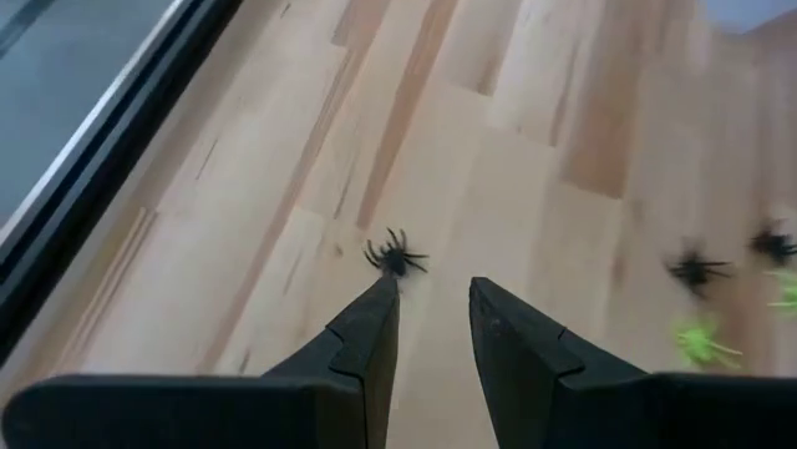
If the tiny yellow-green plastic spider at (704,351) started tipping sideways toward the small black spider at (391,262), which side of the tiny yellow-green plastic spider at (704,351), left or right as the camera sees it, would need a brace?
Left
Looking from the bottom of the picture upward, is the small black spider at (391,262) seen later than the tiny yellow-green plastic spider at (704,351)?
Yes
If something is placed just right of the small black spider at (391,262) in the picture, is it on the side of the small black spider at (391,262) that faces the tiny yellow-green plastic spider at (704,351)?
Yes
